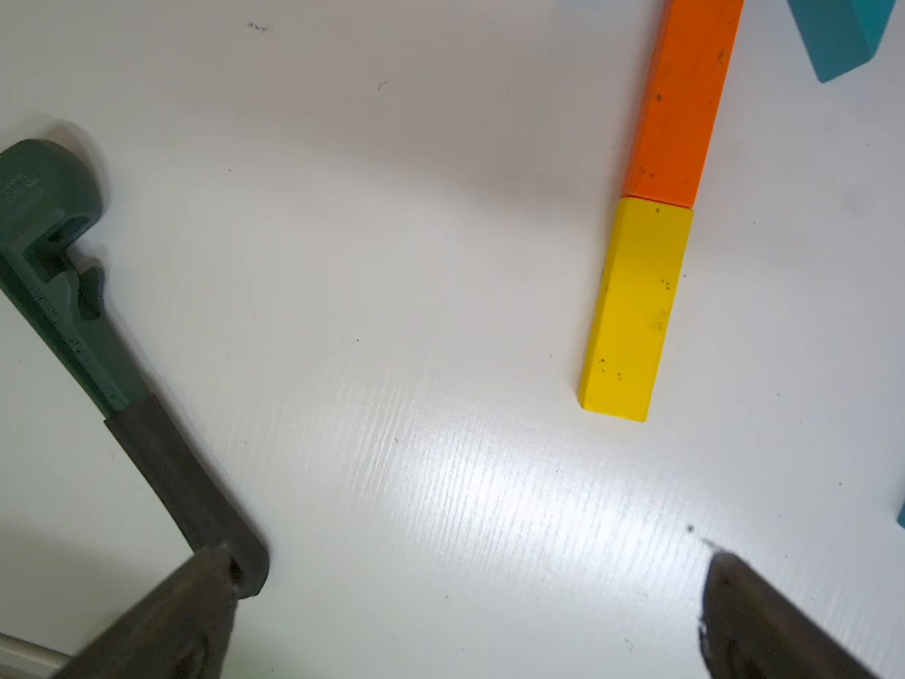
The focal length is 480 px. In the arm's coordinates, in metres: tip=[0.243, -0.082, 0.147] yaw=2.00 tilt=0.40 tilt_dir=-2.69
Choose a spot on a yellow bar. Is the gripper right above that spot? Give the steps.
Yellow bar: pixel (651, 229)
Spot straight below the gripper: (469, 393)
Gap right in the image ~ 0.078 m
Gap up in the image ~ 0.072 m
Image right, in the arm's axes = (cos(yaw), sin(yaw)) = (cos(2.00), sin(2.00)) = (-0.416, 0.909)
Image up, in the arm's axes = (-sin(yaw), cos(yaw)) = (-0.909, -0.416)
Move = gap right * image right + gap up * image up = 0.078 * (-0.416, 0.909) + 0.072 * (-0.909, -0.416) = (-0.098, 0.041) m
Goal = tip + move = (0.243, -0.082) + (-0.098, 0.041) = (0.145, -0.041) m
Length of the move = sqrt((-0.098)**2 + 0.041**2) = 0.106 m
Lined up (within 0.02 m)? 0.106 >= 0.02, so no
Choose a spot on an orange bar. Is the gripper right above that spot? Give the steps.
Orange bar: pixel (704, 4)
Spot straight below the gripper: (469, 393)
Gap right in the image ~ 0.096 m
Gap up in the image ~ 0.157 m
Image right, in the arm's axes = (cos(yaw), sin(yaw)) = (cos(2.00), sin(2.00)) = (-0.416, 0.909)
Image up, in the arm's axes = (-sin(yaw), cos(yaw)) = (-0.909, -0.416)
Move = gap right * image right + gap up * image up = 0.096 * (-0.416, 0.909) + 0.157 * (-0.909, -0.416) = (-0.183, 0.022) m
Goal = tip + move = (0.243, -0.082) + (-0.183, 0.022) = (0.060, -0.060) m
Length of the move = sqrt((-0.183)**2 + 0.022**2) = 0.184 m
Lined up (within 0.02 m)? 0.184 >= 0.02, so no
